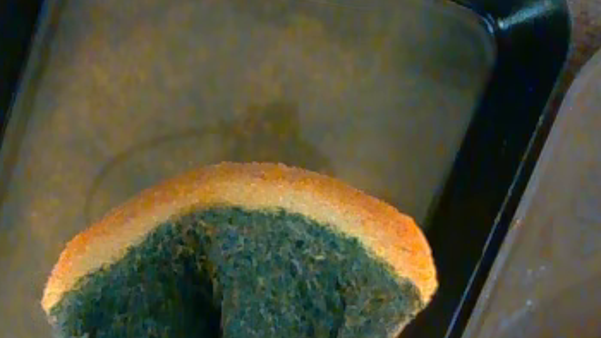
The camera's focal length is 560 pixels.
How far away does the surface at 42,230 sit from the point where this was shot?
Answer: 21.8 centimeters
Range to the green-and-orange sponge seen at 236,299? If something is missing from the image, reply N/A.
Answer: 7.2 centimeters
